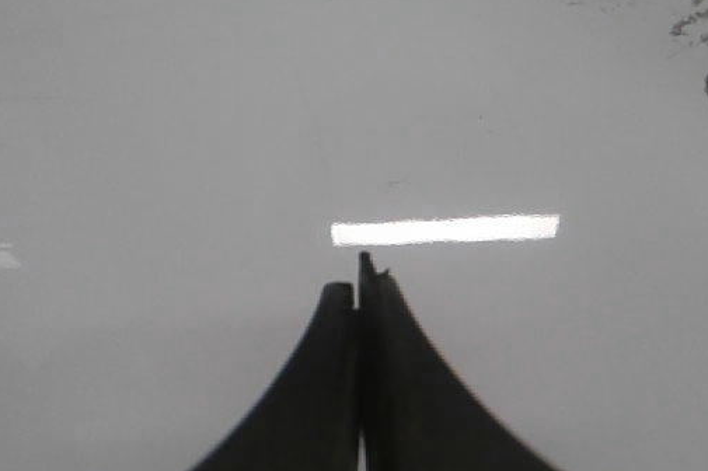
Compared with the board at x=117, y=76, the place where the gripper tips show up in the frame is lower.
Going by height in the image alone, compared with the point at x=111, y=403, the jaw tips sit higher.
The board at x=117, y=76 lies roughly 27.0 cm from the fingertips.
